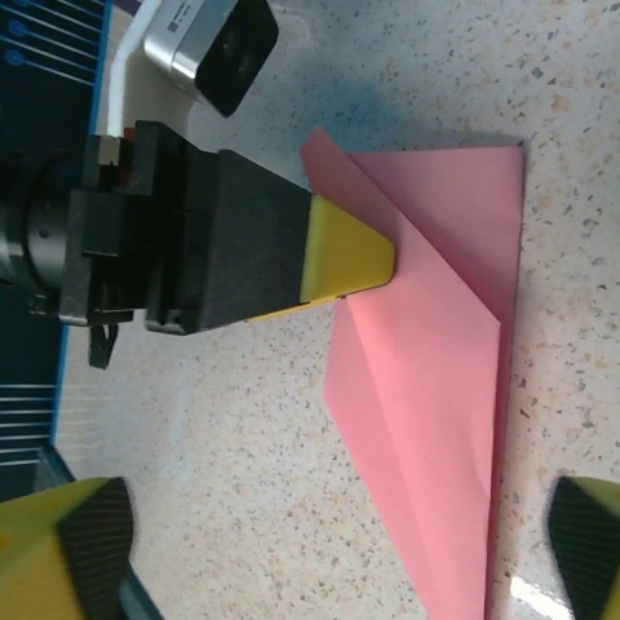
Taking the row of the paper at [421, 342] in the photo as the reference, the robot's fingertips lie below it.
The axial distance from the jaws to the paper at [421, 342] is 110 millimetres.
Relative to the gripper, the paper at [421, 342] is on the right.
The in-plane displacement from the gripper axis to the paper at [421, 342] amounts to 34 millimetres to the right and 28 millimetres down.
